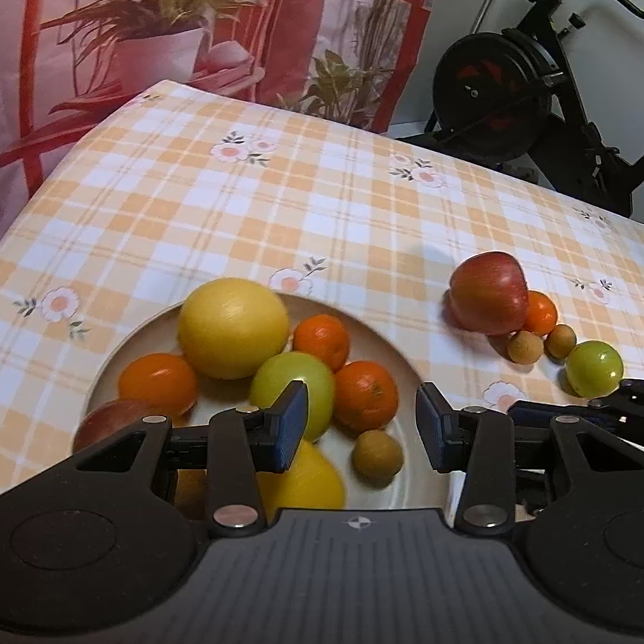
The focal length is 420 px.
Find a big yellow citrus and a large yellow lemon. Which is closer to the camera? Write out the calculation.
Big yellow citrus: pixel (233, 328), depth ≈ 20.4 cm
Large yellow lemon: pixel (308, 480), depth ≈ 16.1 cm
Compare the depths: 16.1 < 20.4
Closer: large yellow lemon
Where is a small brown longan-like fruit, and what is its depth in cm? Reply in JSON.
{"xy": [377, 457], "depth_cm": 20.5}
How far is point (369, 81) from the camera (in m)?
0.89
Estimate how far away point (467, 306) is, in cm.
29.1
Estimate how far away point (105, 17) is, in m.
0.36
